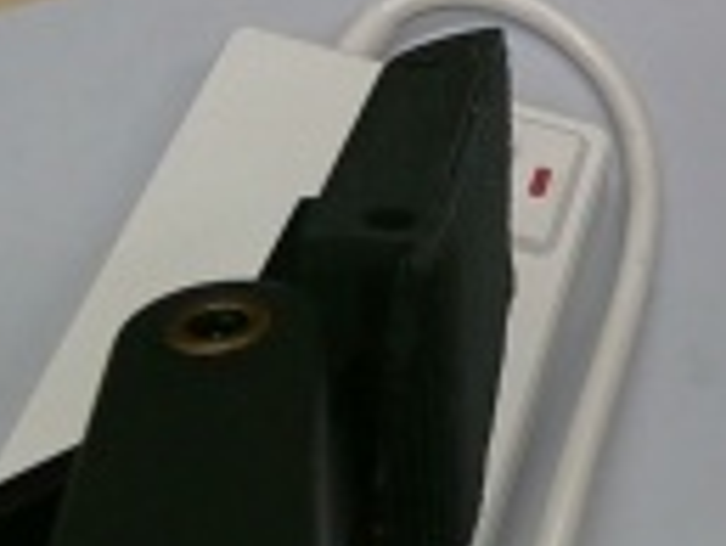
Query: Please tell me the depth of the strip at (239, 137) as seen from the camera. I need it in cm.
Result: ~25.8 centimeters
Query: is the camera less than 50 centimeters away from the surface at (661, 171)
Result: yes
